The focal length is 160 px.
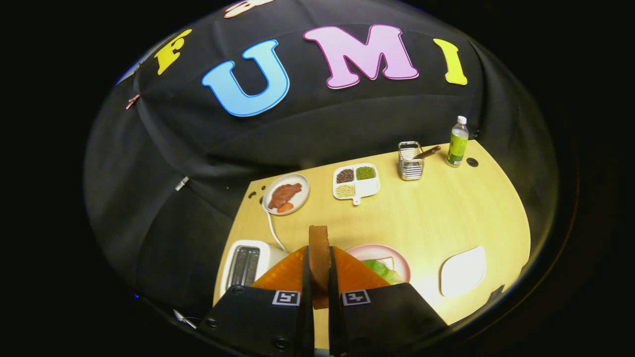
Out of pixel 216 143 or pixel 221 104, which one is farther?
pixel 216 143

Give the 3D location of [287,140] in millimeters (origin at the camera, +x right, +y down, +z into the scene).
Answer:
(-138, -206, 627)

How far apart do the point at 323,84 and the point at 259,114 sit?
0.26 metres

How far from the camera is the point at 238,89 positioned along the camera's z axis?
1.394 feet

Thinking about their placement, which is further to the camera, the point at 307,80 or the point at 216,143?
the point at 216,143

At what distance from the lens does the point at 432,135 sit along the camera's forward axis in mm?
566

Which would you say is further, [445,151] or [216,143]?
[216,143]

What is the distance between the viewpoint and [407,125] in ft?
1.80

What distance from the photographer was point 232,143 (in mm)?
623

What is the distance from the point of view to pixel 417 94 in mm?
432

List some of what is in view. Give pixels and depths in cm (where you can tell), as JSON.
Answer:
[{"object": "white toaster", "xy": [246, 265], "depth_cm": 27.8}, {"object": "brown toasted bread slice", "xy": [319, 253]}, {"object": "pink plate", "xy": [388, 251], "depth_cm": 34.4}, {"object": "pale wooden worktop", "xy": [446, 213], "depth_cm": 36.0}]

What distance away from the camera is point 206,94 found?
409 mm

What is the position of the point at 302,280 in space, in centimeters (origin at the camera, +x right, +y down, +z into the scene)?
(-1.2, 7.0, 8.6)

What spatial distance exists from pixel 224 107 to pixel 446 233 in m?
0.88

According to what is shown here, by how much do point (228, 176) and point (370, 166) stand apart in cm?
73.0

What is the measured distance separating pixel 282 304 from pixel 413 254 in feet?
1.28

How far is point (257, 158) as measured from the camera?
70.5 centimetres

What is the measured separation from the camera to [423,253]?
315 mm
